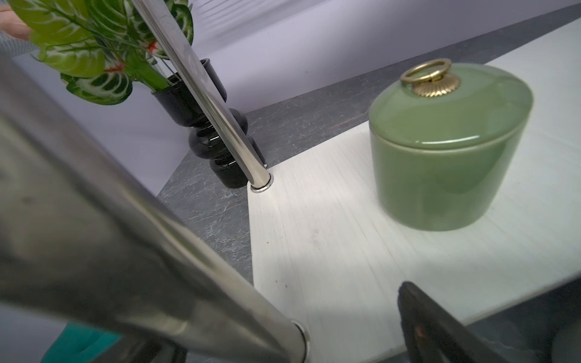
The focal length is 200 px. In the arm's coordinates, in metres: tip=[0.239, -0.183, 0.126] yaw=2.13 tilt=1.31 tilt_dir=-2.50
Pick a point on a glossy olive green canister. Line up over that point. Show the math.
Glossy olive green canister: pixel (444, 139)
Where the gripper would land: (318, 325)
Gap right in the image ~ 0.084 m
Gap up in the image ~ 0.048 m
Image right, in the arm's axes = (cos(yaw), sin(yaw)) = (cos(2.13), sin(2.13)) = (-0.531, 0.848)
Image up, in the arm's axes = (-sin(yaw), cos(yaw)) = (-0.848, -0.531)
Move = gap right * image right + gap up * image up = 0.084 * (-0.531, 0.848) + 0.048 * (-0.848, -0.531) = (-0.085, 0.046) m
Target = tip + move = (0.239, -0.183) + (-0.085, 0.046) = (0.154, -0.137) m
Length of the move = sqrt((-0.085)**2 + 0.046**2) = 0.097 m
Lined up before moving (within 0.02 m)? 0.097 >= 0.02, so no
